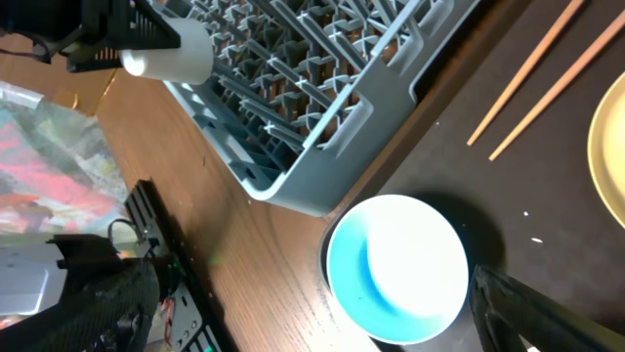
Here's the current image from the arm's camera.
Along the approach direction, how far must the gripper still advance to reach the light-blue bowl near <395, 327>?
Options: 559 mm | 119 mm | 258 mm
119 mm
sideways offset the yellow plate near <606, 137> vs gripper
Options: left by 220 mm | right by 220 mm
right by 220 mm
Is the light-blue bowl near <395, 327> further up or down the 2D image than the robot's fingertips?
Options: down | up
down
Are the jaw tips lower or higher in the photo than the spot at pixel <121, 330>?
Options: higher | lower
higher
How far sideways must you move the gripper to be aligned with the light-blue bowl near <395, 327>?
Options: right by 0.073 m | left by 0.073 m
right by 0.073 m
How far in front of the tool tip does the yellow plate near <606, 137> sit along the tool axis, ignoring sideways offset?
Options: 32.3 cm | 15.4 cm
15.4 cm
